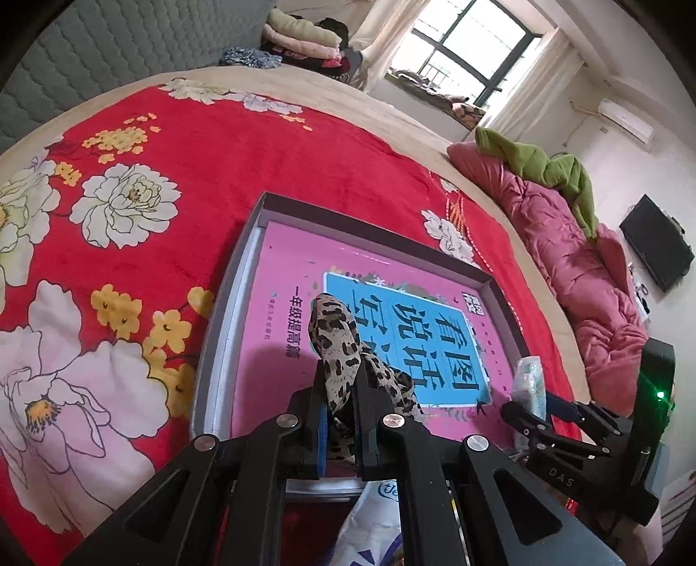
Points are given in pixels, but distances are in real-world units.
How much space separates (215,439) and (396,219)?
33.0 cm

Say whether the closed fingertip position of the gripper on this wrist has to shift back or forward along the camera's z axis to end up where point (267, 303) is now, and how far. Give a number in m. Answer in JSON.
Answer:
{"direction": "forward", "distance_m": 0.054}

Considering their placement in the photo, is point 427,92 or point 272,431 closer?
point 272,431

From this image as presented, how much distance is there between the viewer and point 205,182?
21.9 centimetres

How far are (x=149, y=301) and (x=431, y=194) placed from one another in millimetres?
469

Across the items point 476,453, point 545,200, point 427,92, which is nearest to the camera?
point 476,453

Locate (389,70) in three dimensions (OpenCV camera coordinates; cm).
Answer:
(45.6, -227.3, 192.9)

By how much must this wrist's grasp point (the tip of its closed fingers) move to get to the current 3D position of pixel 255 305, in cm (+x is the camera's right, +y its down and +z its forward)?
(-6.0, -3.0, 4.8)

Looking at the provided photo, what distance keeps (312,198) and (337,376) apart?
23.7 centimetres

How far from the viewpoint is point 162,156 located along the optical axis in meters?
0.207

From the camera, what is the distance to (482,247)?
0.437 metres

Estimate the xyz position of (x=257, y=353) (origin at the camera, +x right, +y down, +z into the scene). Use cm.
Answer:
(-5.3, 3.4, 15.7)

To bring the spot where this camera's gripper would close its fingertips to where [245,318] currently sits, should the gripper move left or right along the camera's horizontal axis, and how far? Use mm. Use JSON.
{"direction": "left", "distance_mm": 64}

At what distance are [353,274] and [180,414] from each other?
181 millimetres

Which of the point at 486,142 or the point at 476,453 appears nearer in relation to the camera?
the point at 476,453

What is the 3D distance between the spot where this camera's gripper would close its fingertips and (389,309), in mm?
115

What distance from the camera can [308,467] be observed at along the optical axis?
63 mm

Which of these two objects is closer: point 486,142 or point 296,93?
point 296,93

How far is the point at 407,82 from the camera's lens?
6.405 ft

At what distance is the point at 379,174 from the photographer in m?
0.399

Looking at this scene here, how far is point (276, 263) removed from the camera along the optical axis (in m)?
0.211

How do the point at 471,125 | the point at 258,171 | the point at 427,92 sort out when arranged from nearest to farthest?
the point at 258,171, the point at 427,92, the point at 471,125

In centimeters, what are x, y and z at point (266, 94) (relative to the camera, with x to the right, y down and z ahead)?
(-18.4, -49.1, 48.9)

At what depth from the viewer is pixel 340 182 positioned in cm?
33.1

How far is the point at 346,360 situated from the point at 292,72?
1.329m

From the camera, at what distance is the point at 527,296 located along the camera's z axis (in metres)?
0.430

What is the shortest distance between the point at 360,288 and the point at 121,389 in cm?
19.9
